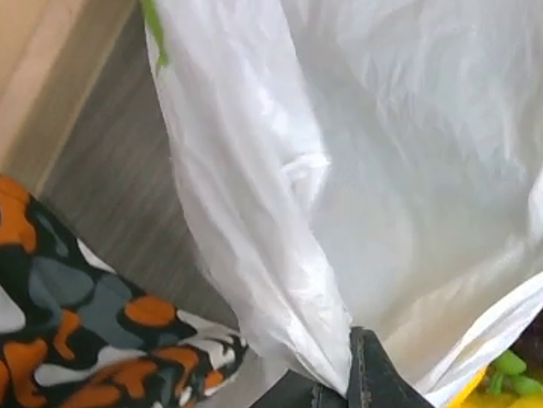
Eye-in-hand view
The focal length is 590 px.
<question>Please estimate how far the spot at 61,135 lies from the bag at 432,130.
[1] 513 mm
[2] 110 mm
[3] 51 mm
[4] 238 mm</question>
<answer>4</answer>
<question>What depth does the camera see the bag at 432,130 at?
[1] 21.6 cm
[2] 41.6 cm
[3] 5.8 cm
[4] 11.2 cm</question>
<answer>1</answer>
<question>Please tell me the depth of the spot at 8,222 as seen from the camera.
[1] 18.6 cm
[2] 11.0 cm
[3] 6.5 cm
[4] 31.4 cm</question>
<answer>4</answer>
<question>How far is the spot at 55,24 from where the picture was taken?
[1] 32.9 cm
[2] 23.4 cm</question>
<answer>1</answer>
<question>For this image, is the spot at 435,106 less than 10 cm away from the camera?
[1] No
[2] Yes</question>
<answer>1</answer>
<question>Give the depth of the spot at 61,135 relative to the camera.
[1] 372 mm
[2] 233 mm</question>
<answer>1</answer>
